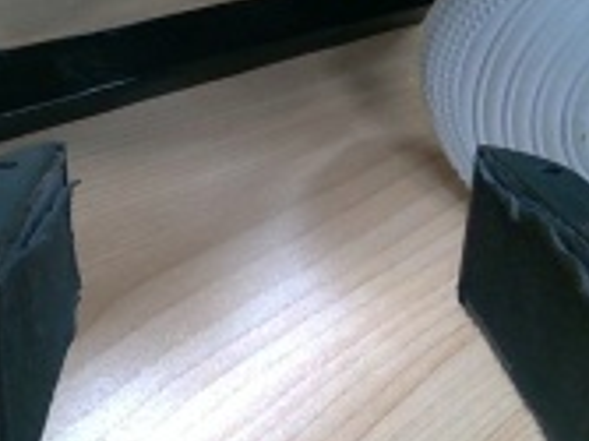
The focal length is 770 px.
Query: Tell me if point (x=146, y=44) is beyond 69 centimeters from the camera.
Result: no
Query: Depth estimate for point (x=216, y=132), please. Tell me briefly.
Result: From the lens, point (x=216, y=132) is about 28.3 centimeters away.
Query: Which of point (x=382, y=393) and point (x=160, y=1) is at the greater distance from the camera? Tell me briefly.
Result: Of point (x=382, y=393) and point (x=160, y=1), the more remote from the camera is point (x=160, y=1).
